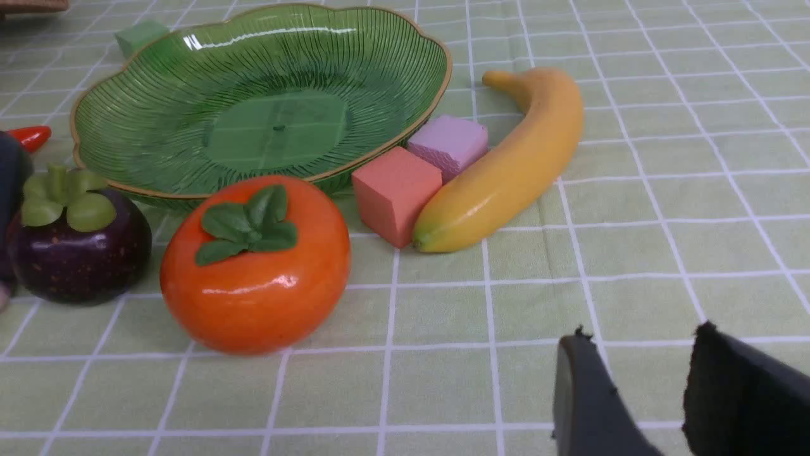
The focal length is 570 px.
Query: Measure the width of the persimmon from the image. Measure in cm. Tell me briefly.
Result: 8.3 centimetres or so.
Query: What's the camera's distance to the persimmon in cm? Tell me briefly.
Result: The persimmon sits about 23.2 centimetres away.
